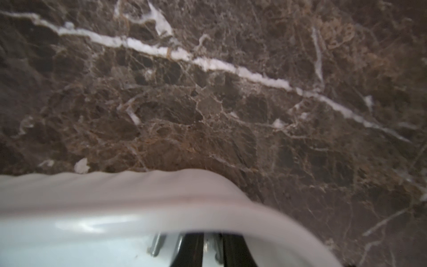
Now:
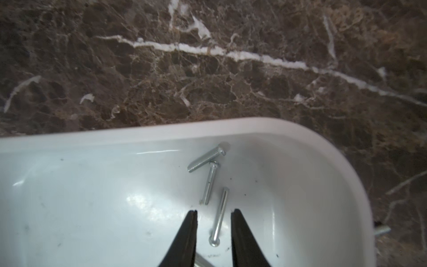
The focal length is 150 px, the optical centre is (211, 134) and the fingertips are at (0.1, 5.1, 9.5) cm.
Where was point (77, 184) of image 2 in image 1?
out of view
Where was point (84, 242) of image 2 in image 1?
out of view
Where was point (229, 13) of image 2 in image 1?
[199, 6]
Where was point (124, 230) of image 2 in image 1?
out of view
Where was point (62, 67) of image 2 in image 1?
out of view
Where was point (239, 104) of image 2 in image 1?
[206, 126]
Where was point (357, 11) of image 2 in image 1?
[348, 28]
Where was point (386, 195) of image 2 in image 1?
[362, 237]
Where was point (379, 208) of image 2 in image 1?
[355, 251]
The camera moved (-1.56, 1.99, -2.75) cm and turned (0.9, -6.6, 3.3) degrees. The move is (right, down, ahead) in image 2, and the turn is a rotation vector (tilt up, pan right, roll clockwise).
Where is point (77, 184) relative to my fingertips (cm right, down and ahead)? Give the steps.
Same point in image 1: out of view, so can't triangulate
Estimated depth ≈ 12.4 cm
Right of the camera ≈ -11.1 cm
Down from the camera ≈ 3.9 cm
Offset = (right, down, depth) - fingertips = (-11.1, 3.9, 12.4) - (0.1, 5.1, 9.5) = (-11.2, -1.2, 2.9) cm
Between the fingers? no
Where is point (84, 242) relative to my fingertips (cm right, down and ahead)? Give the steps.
Same point in image 1: out of view, so can't triangulate
Estimated depth ≈ 12.6 cm
Right of the camera ≈ -10.7 cm
Down from the camera ≈ 8.5 cm
Offset = (right, down, depth) - fingertips = (-10.7, 8.5, 12.6) - (0.1, 5.1, 9.5) = (-10.8, 3.4, 3.1) cm
Between the fingers? no
